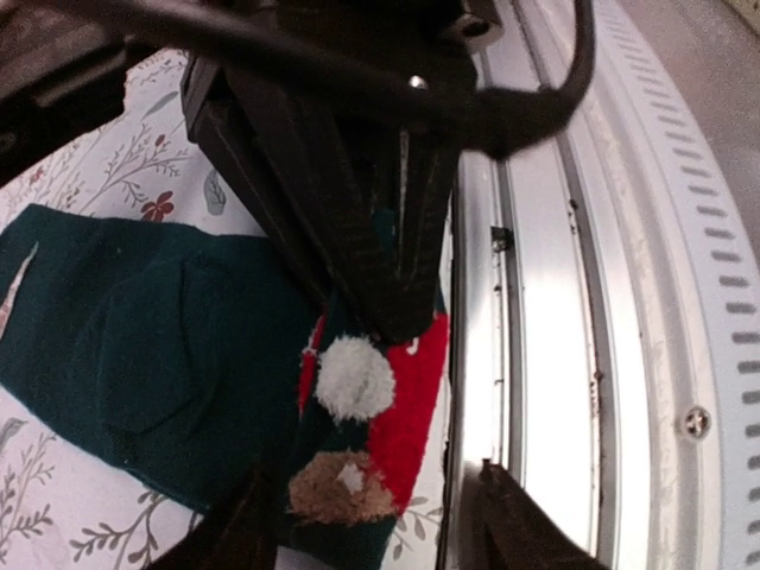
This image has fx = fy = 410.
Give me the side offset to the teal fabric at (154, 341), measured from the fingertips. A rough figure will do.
Maybe 7 centimeters to the left.
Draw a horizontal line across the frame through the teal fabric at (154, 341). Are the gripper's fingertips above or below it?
The gripper's fingertips appear below the teal fabric at (154, 341) in the frame.
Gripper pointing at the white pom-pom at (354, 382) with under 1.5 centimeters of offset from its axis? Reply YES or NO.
NO
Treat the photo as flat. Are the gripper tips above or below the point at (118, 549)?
The gripper tips appear above the point at (118, 549) in the photo.
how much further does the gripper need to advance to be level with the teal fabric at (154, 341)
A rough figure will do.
3 centimeters more.
